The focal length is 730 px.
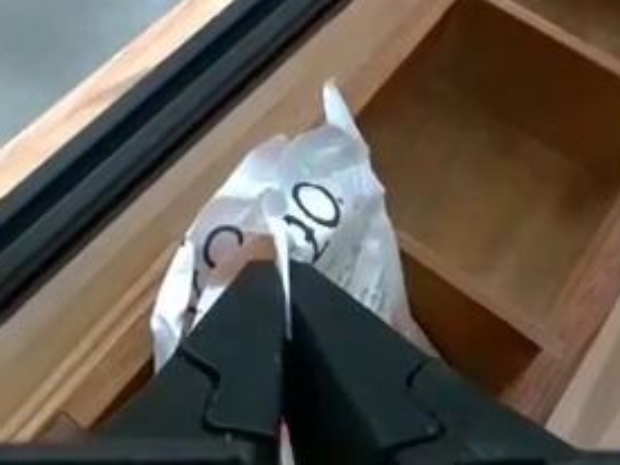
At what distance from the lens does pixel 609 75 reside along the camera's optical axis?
19.4 centimetres

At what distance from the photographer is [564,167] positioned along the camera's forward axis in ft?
0.74

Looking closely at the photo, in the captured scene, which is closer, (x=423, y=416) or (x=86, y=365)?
(x=423, y=416)

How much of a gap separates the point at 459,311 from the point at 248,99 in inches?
4.06

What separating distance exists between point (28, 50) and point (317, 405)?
4.160 ft

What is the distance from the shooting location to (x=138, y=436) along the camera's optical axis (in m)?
0.06

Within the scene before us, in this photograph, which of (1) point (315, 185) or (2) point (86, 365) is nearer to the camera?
(1) point (315, 185)

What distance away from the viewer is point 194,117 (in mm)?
218

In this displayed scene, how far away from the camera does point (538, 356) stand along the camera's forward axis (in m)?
0.16

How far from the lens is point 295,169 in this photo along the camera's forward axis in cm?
13.2

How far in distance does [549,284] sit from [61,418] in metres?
0.14

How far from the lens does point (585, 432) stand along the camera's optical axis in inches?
7.99

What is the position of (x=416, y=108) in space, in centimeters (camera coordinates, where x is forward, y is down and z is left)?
(22.8, -3.9, -3.2)

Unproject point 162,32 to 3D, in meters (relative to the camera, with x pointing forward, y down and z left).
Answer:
(0.242, -0.069, 0.051)

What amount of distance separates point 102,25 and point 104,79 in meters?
1.09

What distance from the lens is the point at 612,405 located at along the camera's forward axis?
20.7cm

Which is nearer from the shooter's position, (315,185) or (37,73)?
(315,185)
